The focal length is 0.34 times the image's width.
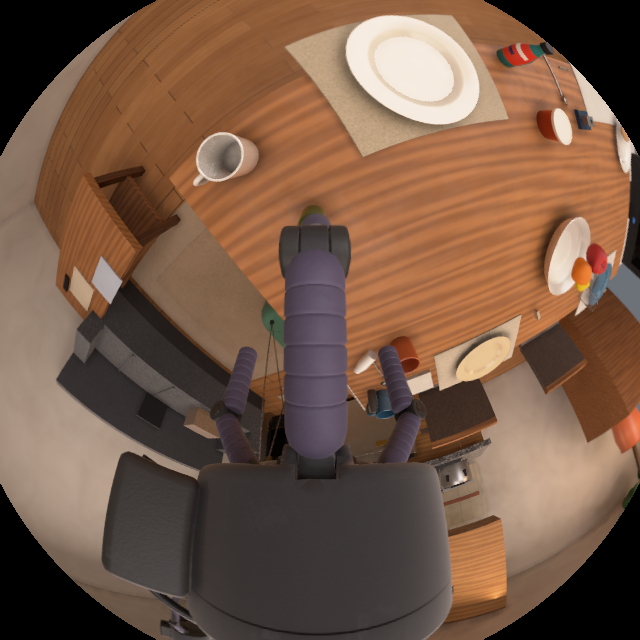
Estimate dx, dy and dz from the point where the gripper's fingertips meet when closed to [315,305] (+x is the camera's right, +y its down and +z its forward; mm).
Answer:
(1, -3, -91)

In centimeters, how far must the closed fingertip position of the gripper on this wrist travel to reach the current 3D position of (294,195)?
32.9

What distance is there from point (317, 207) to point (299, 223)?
78 mm

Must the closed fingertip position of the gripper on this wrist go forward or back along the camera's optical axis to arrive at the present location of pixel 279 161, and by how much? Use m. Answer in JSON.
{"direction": "forward", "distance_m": 0.181}

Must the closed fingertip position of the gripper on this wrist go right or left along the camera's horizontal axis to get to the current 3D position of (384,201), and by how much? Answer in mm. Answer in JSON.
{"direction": "right", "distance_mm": 126}

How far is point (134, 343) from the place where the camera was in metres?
1.120

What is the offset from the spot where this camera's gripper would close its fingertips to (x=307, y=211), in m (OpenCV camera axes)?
(-0.019, -0.178, 0.192)

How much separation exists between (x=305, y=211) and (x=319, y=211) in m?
0.024

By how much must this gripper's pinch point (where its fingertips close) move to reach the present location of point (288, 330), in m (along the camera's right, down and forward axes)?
(-0.005, 0.002, -0.090)

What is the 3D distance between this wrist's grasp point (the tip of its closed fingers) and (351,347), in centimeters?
50.7

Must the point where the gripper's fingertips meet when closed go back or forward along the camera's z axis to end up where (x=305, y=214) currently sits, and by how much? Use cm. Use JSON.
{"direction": "forward", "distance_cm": 17.7}

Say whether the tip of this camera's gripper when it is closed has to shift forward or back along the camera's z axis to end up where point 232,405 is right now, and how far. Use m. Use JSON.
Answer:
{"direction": "back", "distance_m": 0.022}

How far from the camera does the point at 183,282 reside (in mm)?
1284

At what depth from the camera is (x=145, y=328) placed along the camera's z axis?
4.085 feet

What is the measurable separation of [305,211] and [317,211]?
22mm

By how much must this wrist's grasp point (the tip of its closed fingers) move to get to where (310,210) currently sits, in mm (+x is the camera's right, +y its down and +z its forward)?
(-14, -181, 193)

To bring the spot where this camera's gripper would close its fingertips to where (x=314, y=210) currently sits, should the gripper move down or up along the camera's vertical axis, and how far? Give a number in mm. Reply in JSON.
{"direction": "up", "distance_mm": 181}

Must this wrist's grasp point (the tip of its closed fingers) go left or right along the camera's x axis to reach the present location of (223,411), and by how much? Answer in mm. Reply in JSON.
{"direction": "left", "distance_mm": 53}

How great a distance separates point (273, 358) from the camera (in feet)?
5.865

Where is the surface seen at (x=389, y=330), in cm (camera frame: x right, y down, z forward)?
(19.3, 2.9, 58.1)
